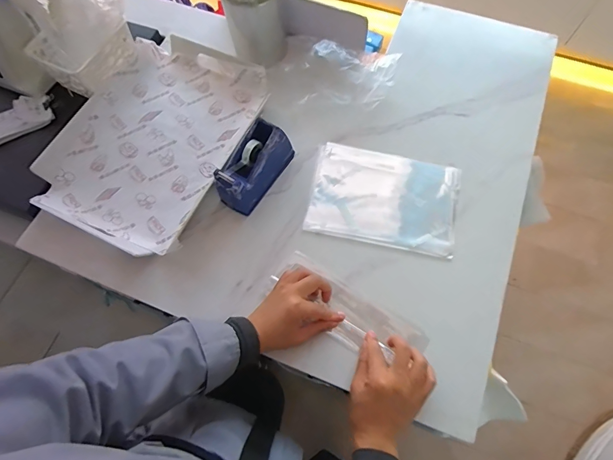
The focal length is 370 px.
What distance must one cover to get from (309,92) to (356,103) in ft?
0.278

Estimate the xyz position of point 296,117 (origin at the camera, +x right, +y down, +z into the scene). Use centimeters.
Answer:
(-1.8, -19.8, 64.3)

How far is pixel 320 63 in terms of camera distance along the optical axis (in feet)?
2.108

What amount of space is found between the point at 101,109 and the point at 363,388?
0.612 metres

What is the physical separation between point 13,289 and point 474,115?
1776mm

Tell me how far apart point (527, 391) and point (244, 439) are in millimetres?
1185

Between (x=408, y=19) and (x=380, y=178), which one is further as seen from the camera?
(x=408, y=19)

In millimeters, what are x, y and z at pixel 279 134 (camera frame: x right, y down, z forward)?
(-41, -144, 551)

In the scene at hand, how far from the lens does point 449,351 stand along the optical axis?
503 millimetres

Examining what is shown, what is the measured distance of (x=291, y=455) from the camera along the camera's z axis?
47.4 cm

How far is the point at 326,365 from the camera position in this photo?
0.501 meters

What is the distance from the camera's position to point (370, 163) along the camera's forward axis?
61.6cm

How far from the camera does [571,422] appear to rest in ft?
4.008

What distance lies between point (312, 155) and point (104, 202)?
0.346m

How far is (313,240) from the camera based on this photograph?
56.9 cm

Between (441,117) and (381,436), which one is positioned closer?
(381,436)

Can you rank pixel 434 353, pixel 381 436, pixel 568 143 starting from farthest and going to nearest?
pixel 568 143 > pixel 434 353 > pixel 381 436

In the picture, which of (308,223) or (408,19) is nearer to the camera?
(308,223)

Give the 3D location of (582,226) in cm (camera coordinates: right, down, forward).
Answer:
(108.7, -1.6, 144.6)

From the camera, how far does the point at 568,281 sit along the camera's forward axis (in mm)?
1275

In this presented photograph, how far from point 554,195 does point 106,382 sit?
1.814 metres

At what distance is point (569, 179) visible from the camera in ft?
5.494

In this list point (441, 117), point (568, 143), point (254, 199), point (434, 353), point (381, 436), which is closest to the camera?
point (381, 436)
